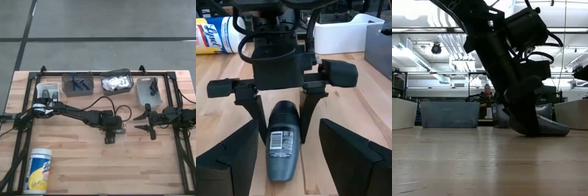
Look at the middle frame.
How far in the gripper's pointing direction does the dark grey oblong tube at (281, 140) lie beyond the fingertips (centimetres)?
9.2

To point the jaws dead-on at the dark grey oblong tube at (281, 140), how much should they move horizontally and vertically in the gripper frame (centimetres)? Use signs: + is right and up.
-0.3, -7.0

